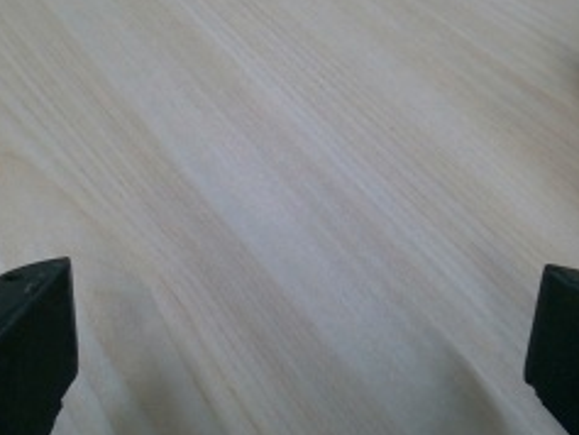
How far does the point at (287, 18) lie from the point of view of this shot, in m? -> It's 0.166 metres away.
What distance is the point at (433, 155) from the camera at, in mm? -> The point at (433, 155) sits about 142 millimetres away.
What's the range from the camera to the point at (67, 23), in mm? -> Close to 161 millimetres.
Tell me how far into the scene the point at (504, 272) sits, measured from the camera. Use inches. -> Its depth is about 5.0 inches.
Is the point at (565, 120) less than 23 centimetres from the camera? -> yes
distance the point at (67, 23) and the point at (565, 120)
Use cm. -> About 14.7 centimetres, straight-line.
